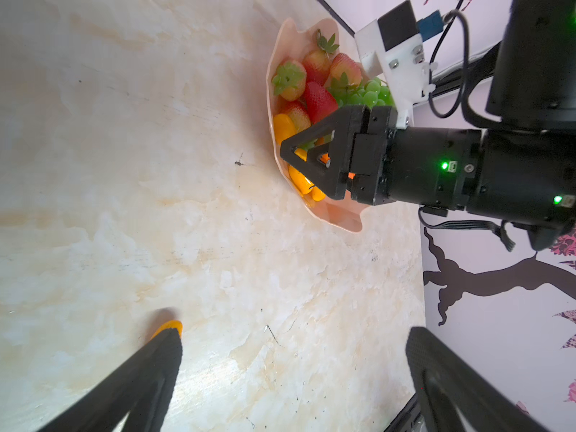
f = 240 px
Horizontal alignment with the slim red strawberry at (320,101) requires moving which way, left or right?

That's right.

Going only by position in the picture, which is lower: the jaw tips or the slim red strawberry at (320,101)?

The jaw tips are lower in the picture.

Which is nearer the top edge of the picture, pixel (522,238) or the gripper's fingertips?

Pixel (522,238) is nearer the top of the picture than the gripper's fingertips.

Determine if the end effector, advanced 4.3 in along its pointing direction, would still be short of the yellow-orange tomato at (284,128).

Yes.

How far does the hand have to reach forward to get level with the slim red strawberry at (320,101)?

25 cm from the fingertips.

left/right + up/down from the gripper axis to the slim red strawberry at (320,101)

It's 4 cm to the right and 6 cm up in the gripper's frame.

